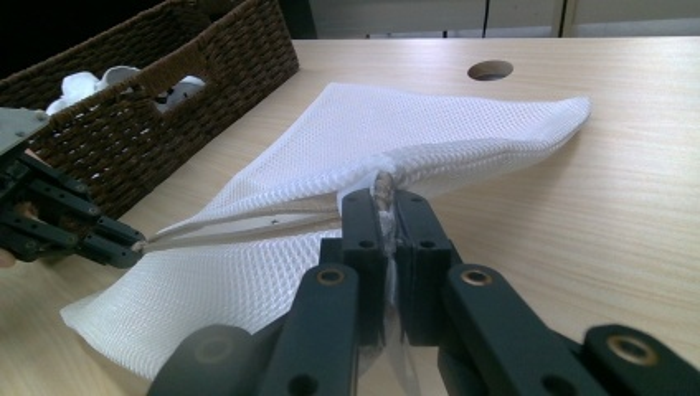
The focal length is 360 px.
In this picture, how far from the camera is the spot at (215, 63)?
Approx. 43.2 centimeters.
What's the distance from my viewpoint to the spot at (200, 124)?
Approx. 44.1 centimeters.
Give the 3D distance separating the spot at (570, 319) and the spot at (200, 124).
Approx. 42.2 centimeters.
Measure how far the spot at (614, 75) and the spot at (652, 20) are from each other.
Approx. 114.4 centimeters.
